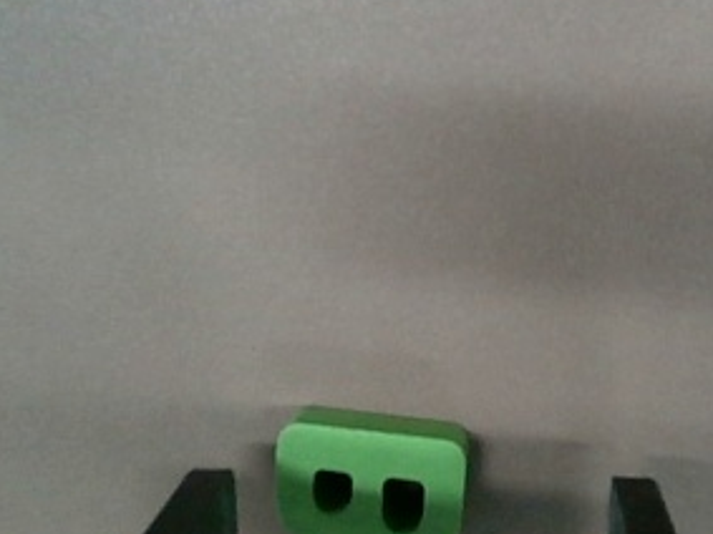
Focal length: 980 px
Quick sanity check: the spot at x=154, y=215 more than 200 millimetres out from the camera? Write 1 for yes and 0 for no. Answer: 0
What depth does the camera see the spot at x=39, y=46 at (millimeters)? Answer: 162 millimetres.
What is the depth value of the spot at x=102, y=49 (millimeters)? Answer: 160 millimetres.
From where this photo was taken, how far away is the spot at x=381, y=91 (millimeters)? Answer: 155 millimetres.
